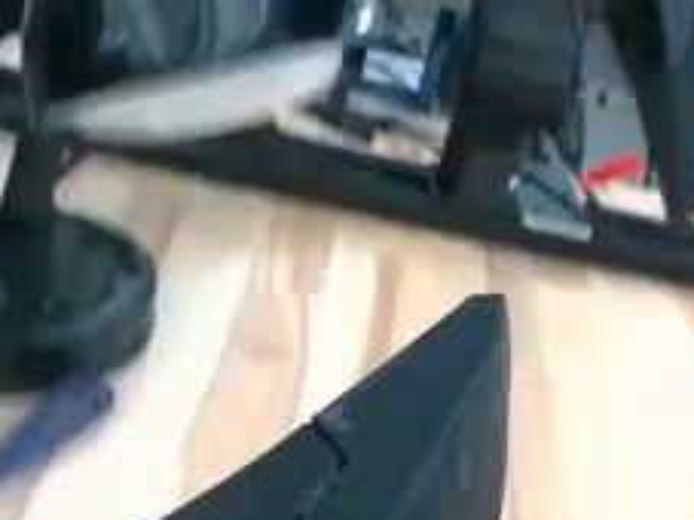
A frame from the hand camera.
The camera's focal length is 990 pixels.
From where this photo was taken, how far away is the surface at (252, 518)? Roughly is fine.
7 cm.

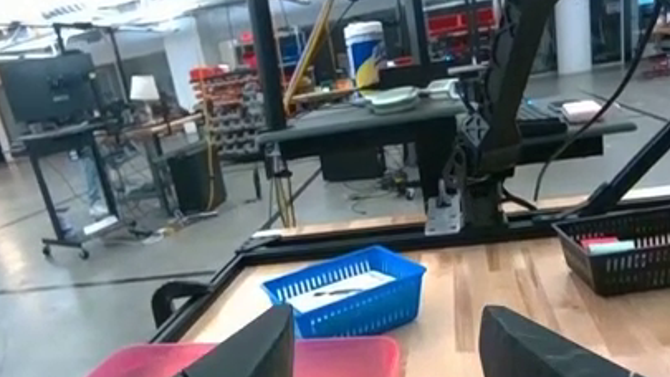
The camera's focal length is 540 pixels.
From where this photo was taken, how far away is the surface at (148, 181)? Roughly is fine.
418 cm.

